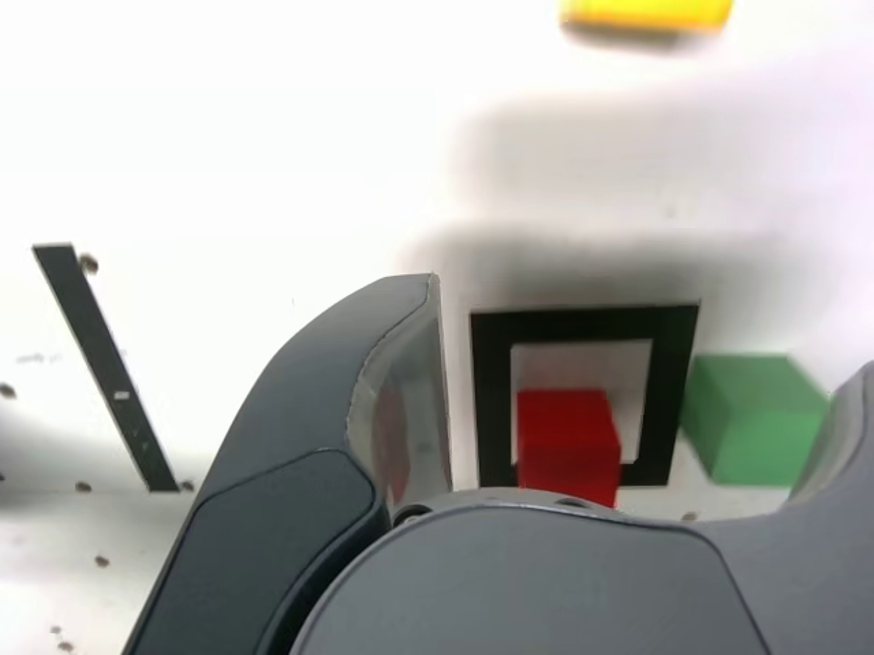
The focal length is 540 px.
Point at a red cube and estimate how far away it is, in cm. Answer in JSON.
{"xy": [564, 435], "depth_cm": 22.2}
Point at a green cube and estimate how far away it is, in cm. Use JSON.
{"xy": [753, 416], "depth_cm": 20.2}
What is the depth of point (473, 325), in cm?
23.6
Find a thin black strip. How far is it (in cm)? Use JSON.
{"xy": [107, 365], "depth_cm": 26.2}
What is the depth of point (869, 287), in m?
0.214
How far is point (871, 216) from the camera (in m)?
0.201
